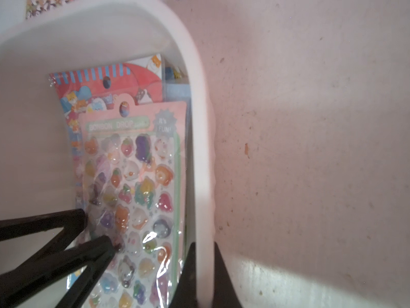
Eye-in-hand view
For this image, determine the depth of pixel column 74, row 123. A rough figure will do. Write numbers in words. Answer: One hundred thirty-four millimetres
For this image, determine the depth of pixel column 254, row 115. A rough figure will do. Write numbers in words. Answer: One hundred sixteen millimetres
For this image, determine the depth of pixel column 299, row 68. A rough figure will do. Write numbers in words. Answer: One hundred eight millimetres
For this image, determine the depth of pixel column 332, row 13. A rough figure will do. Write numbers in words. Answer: One hundred two millimetres
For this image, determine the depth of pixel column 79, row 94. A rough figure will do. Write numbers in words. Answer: One hundred twenty-five millimetres
